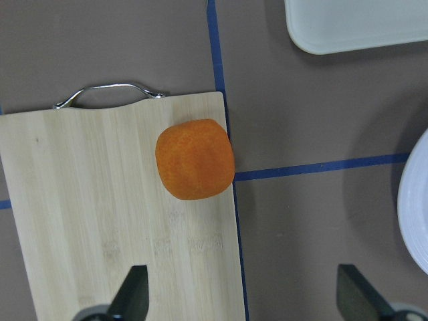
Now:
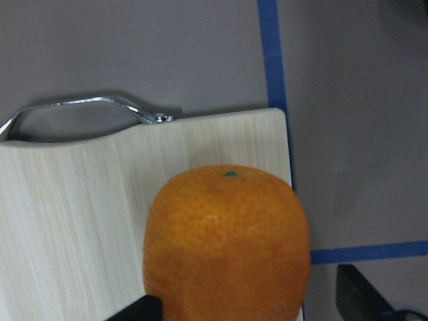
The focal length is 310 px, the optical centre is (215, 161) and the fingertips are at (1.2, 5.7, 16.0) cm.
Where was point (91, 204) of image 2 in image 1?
[118, 142]
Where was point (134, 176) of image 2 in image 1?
[143, 126]
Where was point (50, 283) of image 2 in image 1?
[89, 191]
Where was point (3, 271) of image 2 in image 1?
[61, 185]
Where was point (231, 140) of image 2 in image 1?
[195, 108]
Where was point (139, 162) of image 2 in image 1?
[147, 118]
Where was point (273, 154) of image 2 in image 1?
[217, 115]
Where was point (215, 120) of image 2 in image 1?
[187, 96]
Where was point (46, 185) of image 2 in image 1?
[93, 131]
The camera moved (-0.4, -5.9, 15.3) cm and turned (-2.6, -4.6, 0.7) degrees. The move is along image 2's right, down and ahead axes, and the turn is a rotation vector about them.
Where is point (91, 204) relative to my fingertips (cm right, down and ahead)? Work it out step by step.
Match in image 1: (118, 142)
Lens distortion: small
With the camera's turn undone = (118, 142) rotated by (2.6, 4.6, -0.7) degrees = (144, 129)
Parallax in y = 129 - 204 = -75 px
Pixels from centre = 129 - 161 = -32 px
Depth = (focal length * move down - pixels from centre * move ahead) / parallax = (310 * (-5.9) - (-32) * 15.3) / (-75) = (-1829 - (-489.6)) / (-75) = -1339.4 / (-75) = 17.9 cm
Right of the camera = (x - centre x) * depth / focal length = (91 - 215) * 17.9 / 310 = -7.2 cm
Down from the camera = (y - centre y) * depth / focal length = (204 - 161) * 17.9 / 310 = 2.5 cm
From the fingertips = (right, down, depth) - fingertips = (-7.2, 2.5, 17.9) - (1.2, 5.7, 16.0) = (-8.4, -3.2, 1.9) cm
Between the fingers? no
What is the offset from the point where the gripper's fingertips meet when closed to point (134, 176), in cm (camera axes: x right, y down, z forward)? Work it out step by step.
Match in image 1: (143, 126)
Lens distortion: small
With the camera's turn undone = (143, 126) rotated by (2.6, 4.6, -0.7) degrees = (168, 113)
Parallax in y = 113 - 176 = -63 px
Pixels from centre = 113 - 161 = -48 px
Depth = (focal length * move down - pixels from centre * move ahead) / parallax = (310 * (-5.9) - (-48) * 15.3) / (-63) = (-1829 - (-734.4)) / (-63) = -1094.6 / (-63) = 17.4 cm
Right of the camera = (x - centre x) * depth / focal length = (134 - 215) * 17.4 / 310 = -4.5 cm
Down from the camera = (y - centre y) * depth / focal length = (176 - 161) * 17.4 / 310 = 0.8 cm
From the fingertips = (right, down, depth) - fingertips = (-4.5, 0.8, 17.4) - (1.2, 5.7, 16.0) = (-5.7, -4.9, 1.4) cm
Between the fingers? no
